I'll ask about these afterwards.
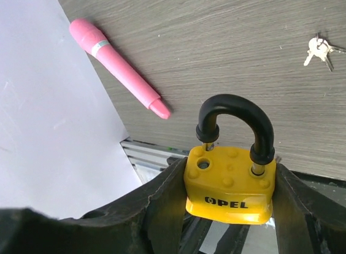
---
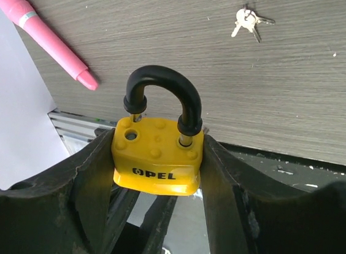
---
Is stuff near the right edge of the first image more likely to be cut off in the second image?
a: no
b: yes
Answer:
a
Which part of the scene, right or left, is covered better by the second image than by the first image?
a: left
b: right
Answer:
b
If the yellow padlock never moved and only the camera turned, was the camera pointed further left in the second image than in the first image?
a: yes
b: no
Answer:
b
